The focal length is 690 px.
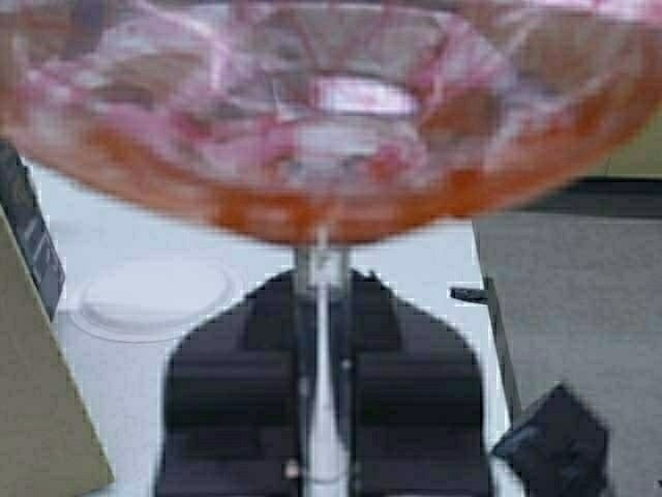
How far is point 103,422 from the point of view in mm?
639

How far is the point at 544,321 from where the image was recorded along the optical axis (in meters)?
2.329

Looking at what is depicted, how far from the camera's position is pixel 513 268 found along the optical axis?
265.8cm

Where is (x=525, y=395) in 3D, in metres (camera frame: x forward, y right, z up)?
(1.963, 0.556, -0.376)

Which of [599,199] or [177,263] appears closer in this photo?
[177,263]

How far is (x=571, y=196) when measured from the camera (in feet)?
10.683

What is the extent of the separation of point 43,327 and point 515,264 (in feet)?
7.785

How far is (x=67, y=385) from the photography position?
0.533 metres

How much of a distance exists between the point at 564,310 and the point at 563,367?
0.346 m

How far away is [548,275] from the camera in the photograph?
8.555ft

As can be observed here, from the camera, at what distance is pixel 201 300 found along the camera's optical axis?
83.4cm

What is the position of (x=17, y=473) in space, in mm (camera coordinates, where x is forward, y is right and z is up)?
(559, -259, -172)

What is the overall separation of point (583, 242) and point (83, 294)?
2.423 metres

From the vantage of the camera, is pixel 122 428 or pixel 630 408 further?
pixel 630 408

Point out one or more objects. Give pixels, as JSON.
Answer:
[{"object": "wine glass", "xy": [322, 124]}]

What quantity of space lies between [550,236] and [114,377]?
2.488 meters

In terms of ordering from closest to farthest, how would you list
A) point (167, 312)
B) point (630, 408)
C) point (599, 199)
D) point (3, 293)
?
1. point (3, 293)
2. point (167, 312)
3. point (630, 408)
4. point (599, 199)

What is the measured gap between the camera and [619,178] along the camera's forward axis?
3425 mm
